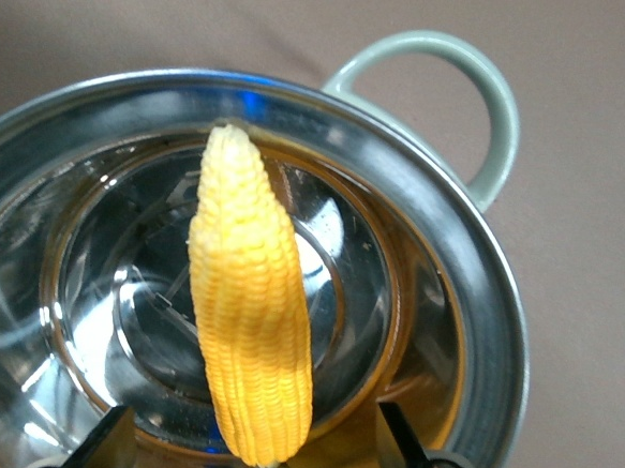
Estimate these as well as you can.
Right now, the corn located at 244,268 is 5.7 centimeters from the gripper tips.
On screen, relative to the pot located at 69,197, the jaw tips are lower.
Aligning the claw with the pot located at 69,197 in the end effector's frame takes 9.0 centimeters left and 8.4 centimeters up.
